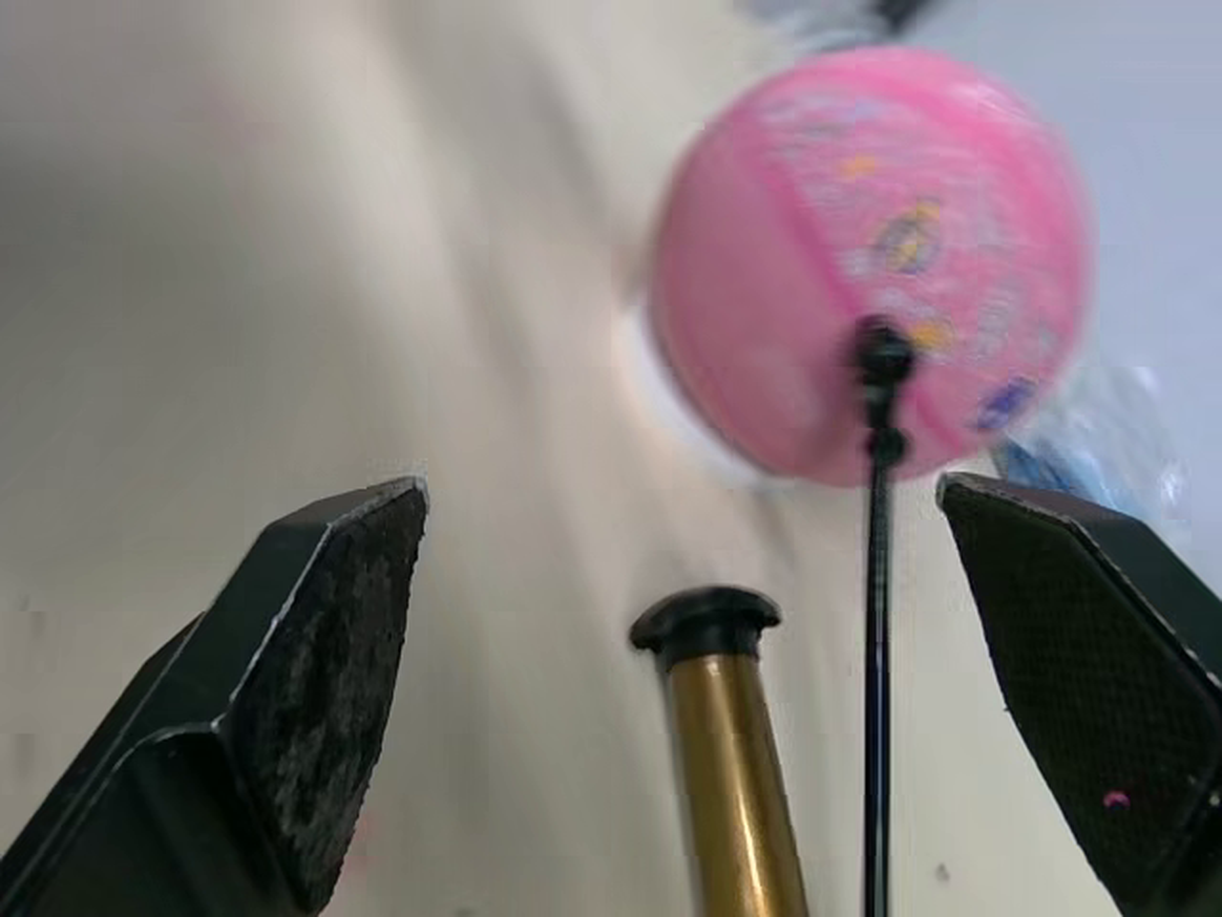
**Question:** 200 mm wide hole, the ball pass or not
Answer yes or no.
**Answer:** yes

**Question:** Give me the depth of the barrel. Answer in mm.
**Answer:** 227 mm

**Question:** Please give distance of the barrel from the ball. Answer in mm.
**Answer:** 155 mm

